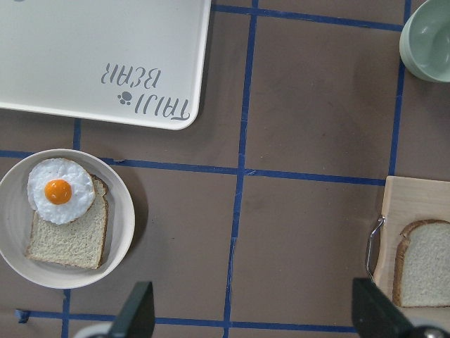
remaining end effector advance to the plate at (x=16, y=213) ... 30.3 cm
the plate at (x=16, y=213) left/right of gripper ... left
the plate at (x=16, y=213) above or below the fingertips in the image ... above
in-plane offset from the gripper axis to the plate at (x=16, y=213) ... left: 31.4 cm / down: 3.9 cm
